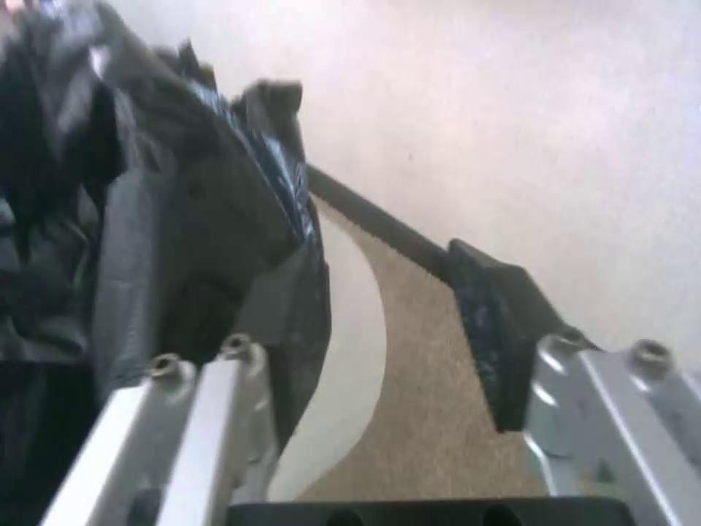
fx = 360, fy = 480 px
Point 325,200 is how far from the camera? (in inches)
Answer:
29.4
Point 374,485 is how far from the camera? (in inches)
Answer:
19.1
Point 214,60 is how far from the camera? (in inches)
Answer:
29.2
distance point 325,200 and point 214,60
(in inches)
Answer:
12.6
